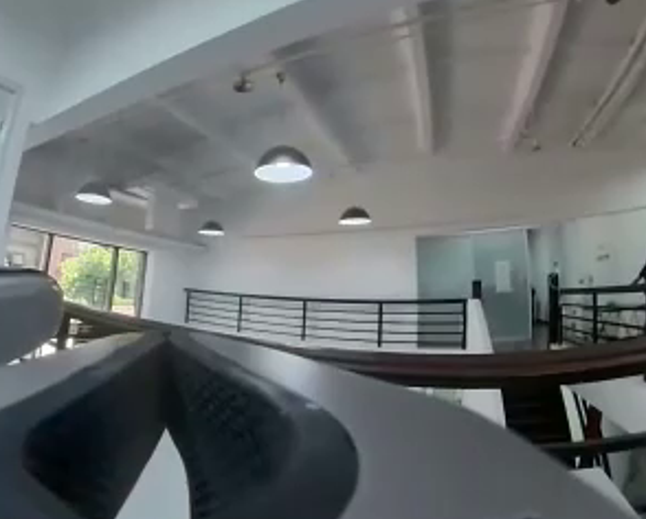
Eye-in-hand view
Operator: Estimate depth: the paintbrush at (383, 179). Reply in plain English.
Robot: I don't see the paintbrush anywhere in the frame.
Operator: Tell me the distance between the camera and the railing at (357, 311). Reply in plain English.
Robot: Approximately 7.16 m.
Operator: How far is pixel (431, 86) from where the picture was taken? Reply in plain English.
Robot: About 4.43 m from the camera.
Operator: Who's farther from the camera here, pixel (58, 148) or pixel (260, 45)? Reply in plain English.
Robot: Pixel (58, 148) lies farther out.
